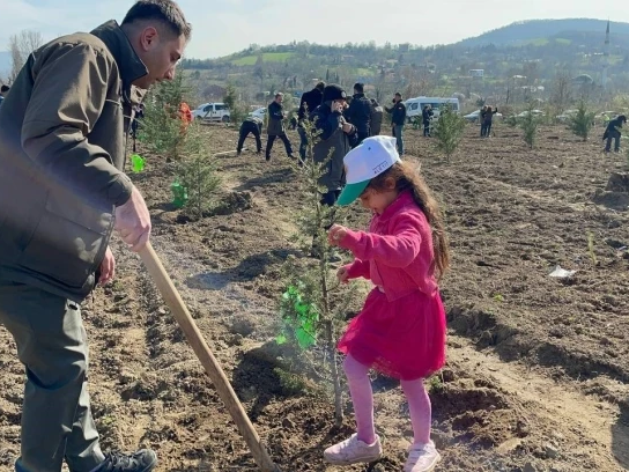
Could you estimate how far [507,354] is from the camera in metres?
4.61

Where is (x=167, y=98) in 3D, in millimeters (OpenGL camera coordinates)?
(-3507, 3261, -15468)

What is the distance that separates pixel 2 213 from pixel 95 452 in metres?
1.11

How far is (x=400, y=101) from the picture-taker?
17491 millimetres

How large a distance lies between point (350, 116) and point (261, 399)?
8525 millimetres

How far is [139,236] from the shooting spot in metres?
2.35

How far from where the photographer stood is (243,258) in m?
6.86

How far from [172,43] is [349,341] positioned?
144 centimetres

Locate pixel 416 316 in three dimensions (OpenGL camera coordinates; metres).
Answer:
(0.43, -0.34, -2.73)

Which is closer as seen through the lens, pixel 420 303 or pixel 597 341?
pixel 420 303

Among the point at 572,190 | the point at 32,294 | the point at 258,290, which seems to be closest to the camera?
the point at 32,294

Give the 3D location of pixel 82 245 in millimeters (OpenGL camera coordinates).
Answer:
(-843, -36, -2367)

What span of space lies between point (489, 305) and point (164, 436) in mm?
3038

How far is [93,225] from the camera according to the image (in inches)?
93.5

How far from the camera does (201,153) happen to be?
28.5 ft

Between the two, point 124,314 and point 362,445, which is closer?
point 362,445

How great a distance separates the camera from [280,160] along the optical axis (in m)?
15.5

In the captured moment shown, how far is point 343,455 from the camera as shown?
112 inches

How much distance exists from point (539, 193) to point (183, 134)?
21.7 feet

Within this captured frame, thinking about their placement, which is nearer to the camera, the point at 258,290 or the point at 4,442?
the point at 4,442

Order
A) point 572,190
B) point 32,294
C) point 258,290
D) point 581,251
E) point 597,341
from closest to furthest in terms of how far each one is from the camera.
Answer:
point 32,294
point 597,341
point 258,290
point 581,251
point 572,190

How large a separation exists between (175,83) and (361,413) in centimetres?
1400

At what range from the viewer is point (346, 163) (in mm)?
2817
